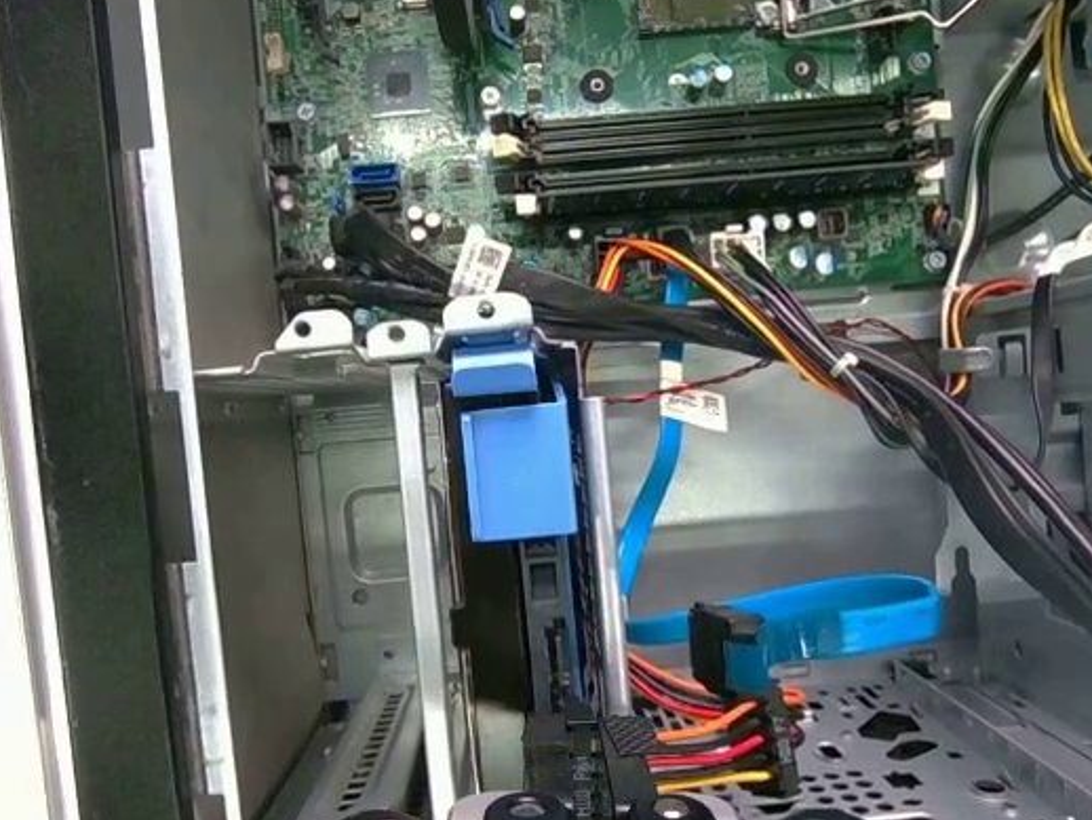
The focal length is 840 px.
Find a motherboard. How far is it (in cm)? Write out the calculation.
Position in the image: (561, 85)
Opposite edges: (264, 103), (941, 103)
Span in the image = 941 - 264 = 677 px
Actual span ≈ 23.9 cm
Distance = focal length × actual span / span in the image = 840 × 23.9 / 677 = 29.7 cm
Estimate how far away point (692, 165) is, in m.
0.297
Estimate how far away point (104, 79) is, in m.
0.147
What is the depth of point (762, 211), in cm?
30.0
